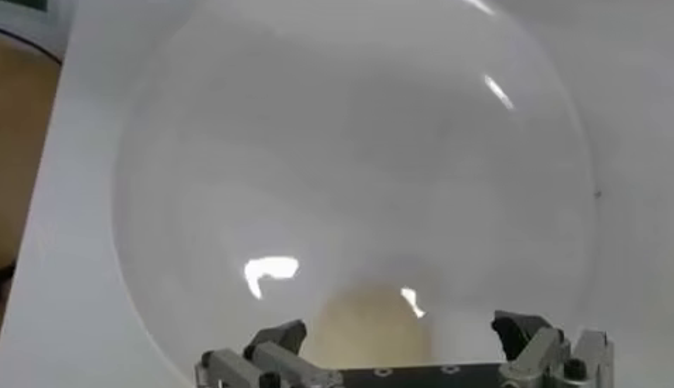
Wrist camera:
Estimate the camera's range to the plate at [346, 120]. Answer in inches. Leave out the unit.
12.7
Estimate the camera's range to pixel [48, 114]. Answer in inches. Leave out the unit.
41.8
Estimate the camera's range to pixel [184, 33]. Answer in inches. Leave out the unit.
12.0
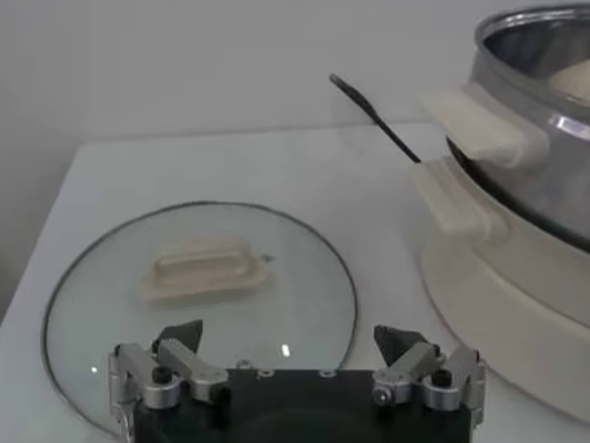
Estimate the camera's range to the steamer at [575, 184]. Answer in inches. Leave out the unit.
9.5
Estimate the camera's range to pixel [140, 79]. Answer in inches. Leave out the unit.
21.9
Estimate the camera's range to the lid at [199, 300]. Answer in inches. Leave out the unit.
14.7
